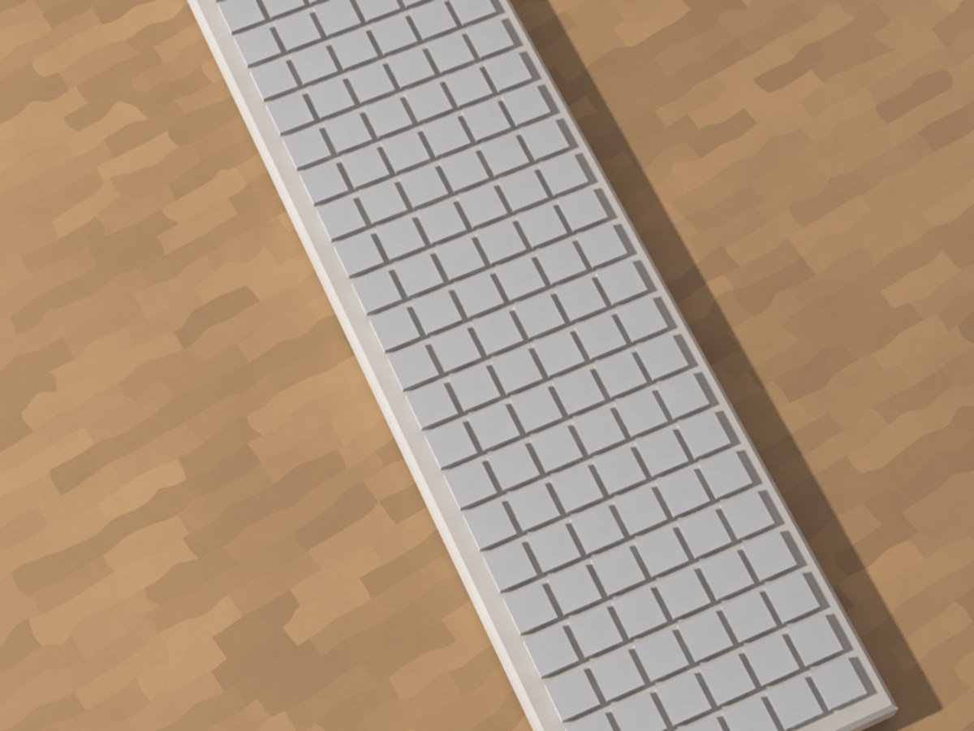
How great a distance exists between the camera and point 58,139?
95.2 centimetres

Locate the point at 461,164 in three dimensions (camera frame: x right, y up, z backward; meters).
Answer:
(-0.011, 0.086, -0.929)

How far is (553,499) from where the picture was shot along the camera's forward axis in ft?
2.843

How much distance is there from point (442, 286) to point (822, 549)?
0.624ft

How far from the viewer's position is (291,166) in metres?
0.931

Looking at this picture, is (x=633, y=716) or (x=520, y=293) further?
(x=520, y=293)

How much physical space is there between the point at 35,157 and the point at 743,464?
13.23 inches

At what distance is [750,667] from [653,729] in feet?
0.152

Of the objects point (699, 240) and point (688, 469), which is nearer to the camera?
point (688, 469)

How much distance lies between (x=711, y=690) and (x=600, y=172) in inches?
9.19

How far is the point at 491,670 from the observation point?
0.851 metres

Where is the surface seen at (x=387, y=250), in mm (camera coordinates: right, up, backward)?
(-42, 48, -911)

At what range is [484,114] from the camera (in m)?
0.940

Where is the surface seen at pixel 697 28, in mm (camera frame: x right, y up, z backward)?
(95, 152, -980)

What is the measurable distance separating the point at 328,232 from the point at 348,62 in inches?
3.34

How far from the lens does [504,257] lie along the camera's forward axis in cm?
91.0

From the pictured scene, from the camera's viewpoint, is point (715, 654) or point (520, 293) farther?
point (520, 293)

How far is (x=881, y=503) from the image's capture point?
882 millimetres

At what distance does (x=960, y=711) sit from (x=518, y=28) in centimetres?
35.1

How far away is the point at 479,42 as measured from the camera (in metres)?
0.955

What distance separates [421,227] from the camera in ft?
3.015
